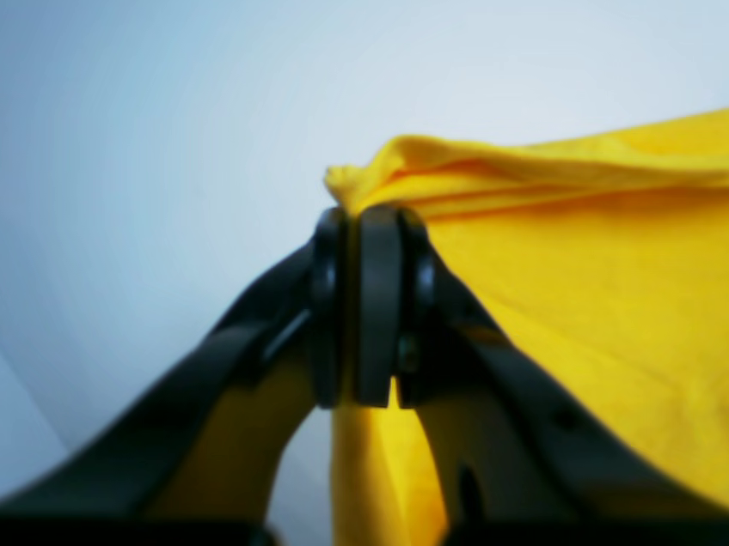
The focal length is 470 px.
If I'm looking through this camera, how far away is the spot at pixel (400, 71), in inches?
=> 9.4
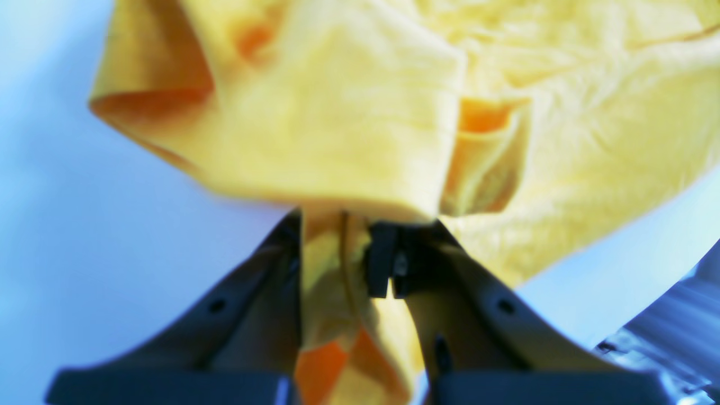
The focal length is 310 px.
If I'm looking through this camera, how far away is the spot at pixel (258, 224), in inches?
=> 5.9
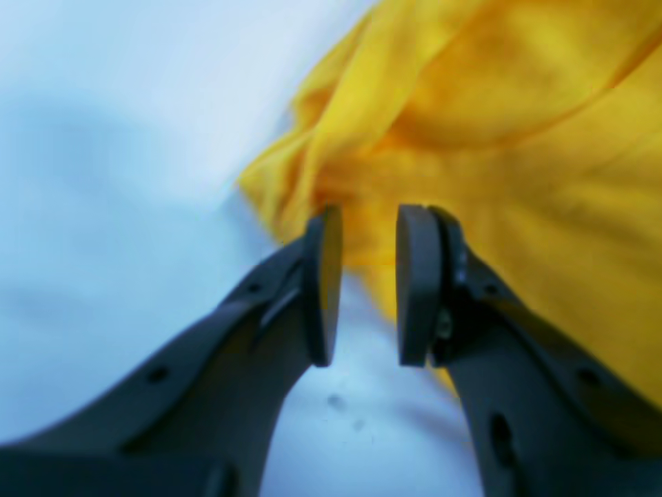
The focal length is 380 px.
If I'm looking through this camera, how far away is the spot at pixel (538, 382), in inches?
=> 2.3
